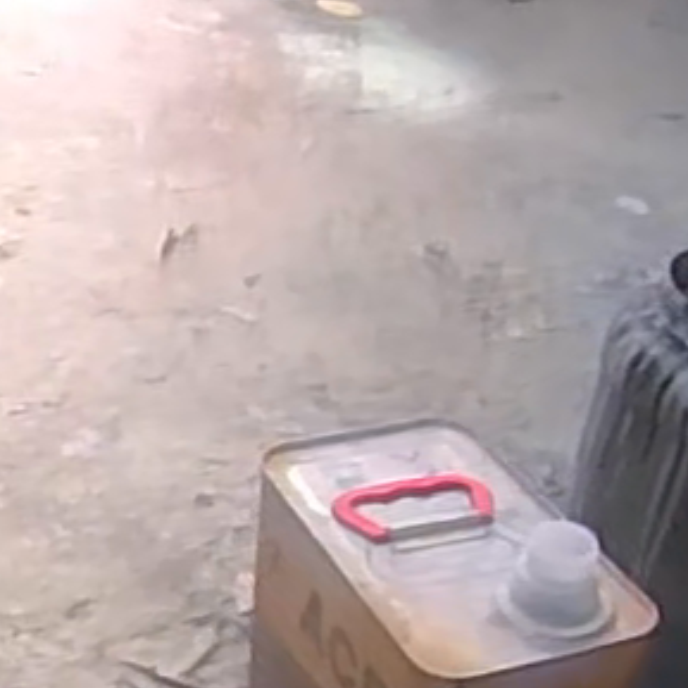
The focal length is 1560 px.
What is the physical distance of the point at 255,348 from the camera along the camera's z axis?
134.7 centimetres

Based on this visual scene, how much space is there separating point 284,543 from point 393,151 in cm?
112.3

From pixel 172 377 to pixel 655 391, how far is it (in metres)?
0.49

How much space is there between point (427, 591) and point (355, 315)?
82.9 cm

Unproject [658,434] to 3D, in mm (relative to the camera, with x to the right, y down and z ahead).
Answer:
(177, 52, 901)

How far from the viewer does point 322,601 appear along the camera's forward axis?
0.66 m

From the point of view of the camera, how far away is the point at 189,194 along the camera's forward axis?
1586 mm

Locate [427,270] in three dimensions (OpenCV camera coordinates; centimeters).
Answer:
(8.1, -7.1, 156.8)

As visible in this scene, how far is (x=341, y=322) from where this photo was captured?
1.43m

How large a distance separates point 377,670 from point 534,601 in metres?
0.07

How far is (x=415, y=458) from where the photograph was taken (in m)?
0.72

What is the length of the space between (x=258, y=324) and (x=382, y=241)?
0.28 m

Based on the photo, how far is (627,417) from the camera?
0.94 m

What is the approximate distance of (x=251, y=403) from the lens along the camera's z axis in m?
1.28

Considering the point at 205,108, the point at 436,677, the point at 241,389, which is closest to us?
the point at 436,677

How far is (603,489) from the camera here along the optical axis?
3.135ft

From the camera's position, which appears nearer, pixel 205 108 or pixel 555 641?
pixel 555 641

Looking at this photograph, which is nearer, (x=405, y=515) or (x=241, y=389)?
(x=405, y=515)

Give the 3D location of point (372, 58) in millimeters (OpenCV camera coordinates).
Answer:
(32, -343, 1940)

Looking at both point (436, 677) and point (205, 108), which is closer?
point (436, 677)

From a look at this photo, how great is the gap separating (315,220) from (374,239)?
7.9cm

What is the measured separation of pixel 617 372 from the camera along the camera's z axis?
928mm

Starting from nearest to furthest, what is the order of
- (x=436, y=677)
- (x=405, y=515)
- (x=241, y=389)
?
(x=436, y=677) → (x=405, y=515) → (x=241, y=389)
